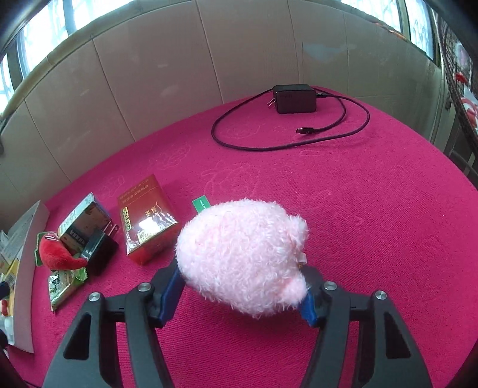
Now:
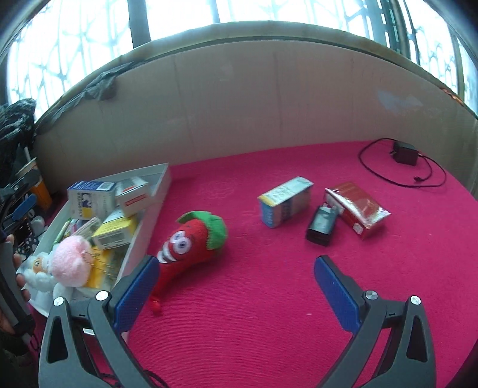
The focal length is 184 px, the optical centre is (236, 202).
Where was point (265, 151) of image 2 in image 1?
[117, 154]
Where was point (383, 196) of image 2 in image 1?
[213, 179]
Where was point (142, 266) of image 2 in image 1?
on the gripper
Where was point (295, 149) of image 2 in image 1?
[143, 141]
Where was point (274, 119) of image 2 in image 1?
[114, 119]
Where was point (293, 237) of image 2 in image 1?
hidden
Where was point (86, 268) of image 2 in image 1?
out of view
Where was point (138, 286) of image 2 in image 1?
on the gripper
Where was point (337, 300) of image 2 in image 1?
on the gripper
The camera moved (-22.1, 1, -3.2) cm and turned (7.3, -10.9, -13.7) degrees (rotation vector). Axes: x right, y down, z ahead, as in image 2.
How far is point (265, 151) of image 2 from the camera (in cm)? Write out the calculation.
Match in image 1: (117, 154)
Lens distortion: too large to triangulate
Depth ≈ 39.8 cm
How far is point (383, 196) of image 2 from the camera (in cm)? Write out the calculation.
Match in image 1: (213, 179)
Lens distortion: too large to triangulate
Depth ≈ 22.8 cm
